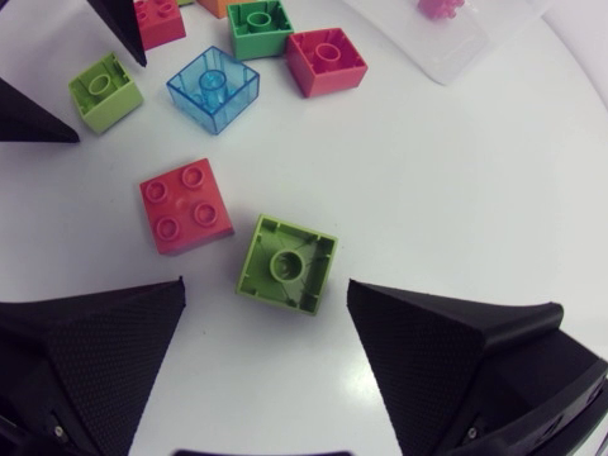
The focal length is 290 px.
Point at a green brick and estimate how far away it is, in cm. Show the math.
Location: (288, 261)
Edge pixels: (248, 253), (326, 277)
Size in pixels = √((326 - 248)² + (277 - 253)²) = 82 px
Actual size ≈ 3.1 cm
Depth = focal length × actual size / size in pixels = 290 × 3.1 / 82 = 11.0 cm
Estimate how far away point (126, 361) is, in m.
0.062
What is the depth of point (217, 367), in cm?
11.6
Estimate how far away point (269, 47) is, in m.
0.138
